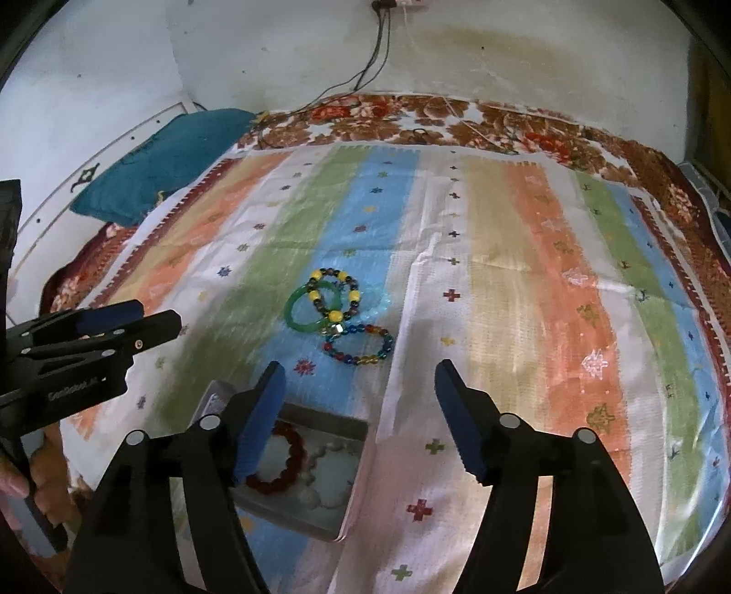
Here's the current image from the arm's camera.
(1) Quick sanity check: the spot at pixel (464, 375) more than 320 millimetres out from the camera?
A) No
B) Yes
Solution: A) No
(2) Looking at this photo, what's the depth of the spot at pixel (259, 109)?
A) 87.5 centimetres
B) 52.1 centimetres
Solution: A) 87.5 centimetres
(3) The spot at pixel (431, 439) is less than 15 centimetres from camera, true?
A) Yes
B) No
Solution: B) No
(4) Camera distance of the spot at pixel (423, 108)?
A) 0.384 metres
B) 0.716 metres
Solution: B) 0.716 metres
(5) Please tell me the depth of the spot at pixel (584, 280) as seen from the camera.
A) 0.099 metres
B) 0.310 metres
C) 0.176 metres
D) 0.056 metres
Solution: B) 0.310 metres
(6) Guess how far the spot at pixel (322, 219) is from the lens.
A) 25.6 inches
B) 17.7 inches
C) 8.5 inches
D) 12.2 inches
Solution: B) 17.7 inches
